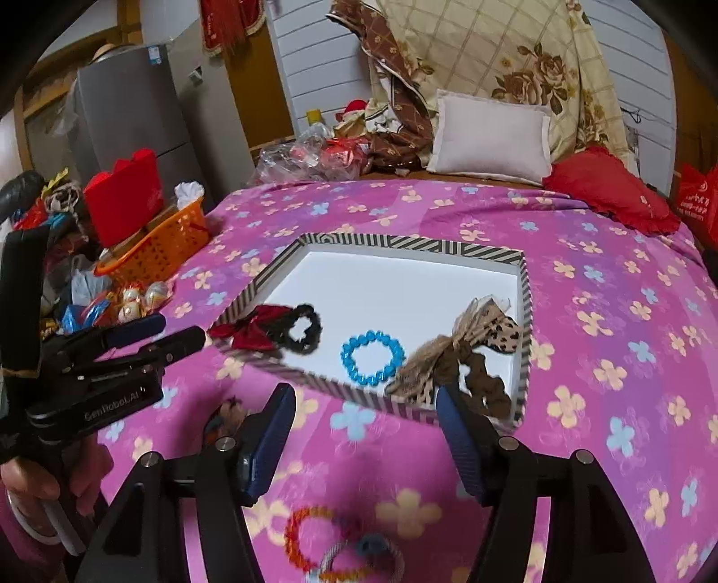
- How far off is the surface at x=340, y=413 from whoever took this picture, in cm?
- 23.3 centimetres
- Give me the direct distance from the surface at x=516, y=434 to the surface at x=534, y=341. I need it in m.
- 0.107 metres
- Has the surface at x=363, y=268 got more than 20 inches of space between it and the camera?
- No
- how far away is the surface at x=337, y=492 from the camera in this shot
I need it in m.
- 0.181 metres
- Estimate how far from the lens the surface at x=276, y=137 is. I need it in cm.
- 113.8 centimetres
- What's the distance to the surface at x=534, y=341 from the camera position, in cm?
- 24.4 centimetres
